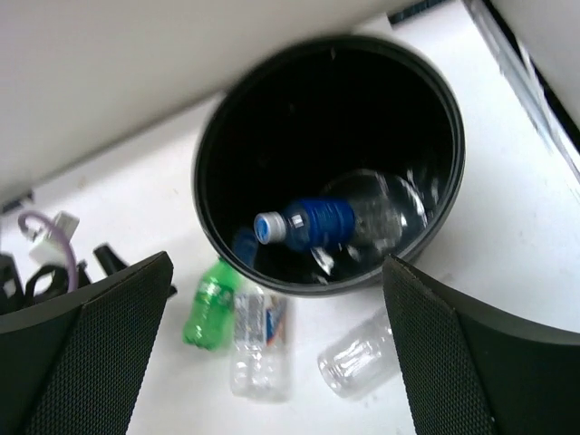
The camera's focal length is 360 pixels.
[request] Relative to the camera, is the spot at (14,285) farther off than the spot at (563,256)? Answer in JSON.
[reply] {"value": false}
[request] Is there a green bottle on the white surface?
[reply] Yes, there is
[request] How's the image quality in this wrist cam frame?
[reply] It's well lit but a bit soft, with little detail in the dark areas.
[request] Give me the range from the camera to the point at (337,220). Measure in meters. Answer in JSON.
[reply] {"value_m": 0.401}
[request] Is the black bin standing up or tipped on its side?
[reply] Standing upright
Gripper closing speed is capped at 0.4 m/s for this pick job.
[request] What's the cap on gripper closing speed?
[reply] 0.4 m/s
